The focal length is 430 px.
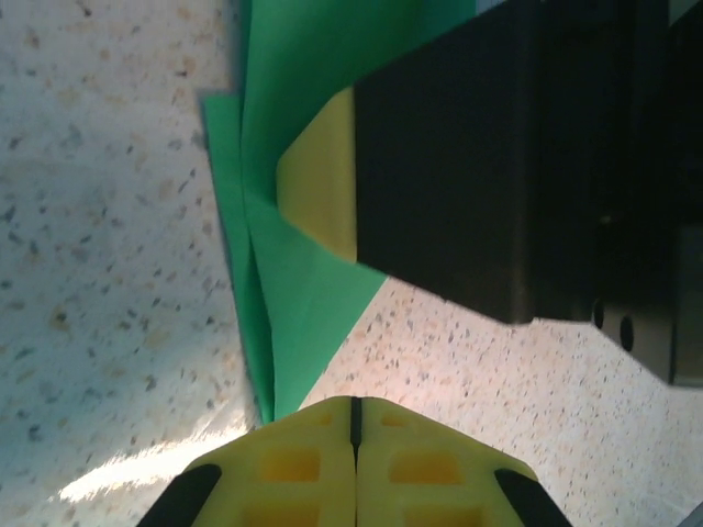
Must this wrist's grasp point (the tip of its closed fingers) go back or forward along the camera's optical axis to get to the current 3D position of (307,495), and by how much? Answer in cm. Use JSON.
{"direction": "back", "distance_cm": 3.5}

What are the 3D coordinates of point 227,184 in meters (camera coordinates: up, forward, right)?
(0.020, 0.111, -0.032)

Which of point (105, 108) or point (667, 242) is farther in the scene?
point (105, 108)

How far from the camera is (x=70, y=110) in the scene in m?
0.09

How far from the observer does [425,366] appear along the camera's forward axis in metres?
0.16

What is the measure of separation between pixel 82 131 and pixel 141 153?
12 mm

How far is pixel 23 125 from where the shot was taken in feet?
0.28

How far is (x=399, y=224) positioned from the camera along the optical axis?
83 millimetres

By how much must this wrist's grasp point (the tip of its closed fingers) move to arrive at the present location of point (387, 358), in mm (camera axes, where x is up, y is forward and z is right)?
(1, 56, 11)

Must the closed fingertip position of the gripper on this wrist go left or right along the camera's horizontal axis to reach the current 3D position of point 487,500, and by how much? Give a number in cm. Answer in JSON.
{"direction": "right", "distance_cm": 1.7}

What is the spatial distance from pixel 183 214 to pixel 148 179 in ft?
0.04

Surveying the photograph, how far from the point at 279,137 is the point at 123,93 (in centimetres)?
3.9

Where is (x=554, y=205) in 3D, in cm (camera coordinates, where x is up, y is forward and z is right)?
(1.0, 7.7, 3.7)

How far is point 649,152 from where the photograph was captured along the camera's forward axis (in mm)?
72

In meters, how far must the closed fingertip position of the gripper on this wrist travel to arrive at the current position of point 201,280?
0.05

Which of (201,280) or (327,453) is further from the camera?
(201,280)

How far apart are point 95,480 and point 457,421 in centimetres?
12.9

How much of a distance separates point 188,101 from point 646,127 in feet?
0.32

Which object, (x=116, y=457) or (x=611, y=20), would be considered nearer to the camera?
(x=611, y=20)

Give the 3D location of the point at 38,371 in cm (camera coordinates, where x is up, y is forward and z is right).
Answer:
(-2.3, 9.1, -6.7)

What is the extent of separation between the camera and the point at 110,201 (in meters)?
0.10

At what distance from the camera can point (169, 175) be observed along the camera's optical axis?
0.10 metres

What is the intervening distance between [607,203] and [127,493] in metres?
0.12

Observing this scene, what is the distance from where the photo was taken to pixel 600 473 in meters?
0.26

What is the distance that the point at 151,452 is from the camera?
10.6 cm
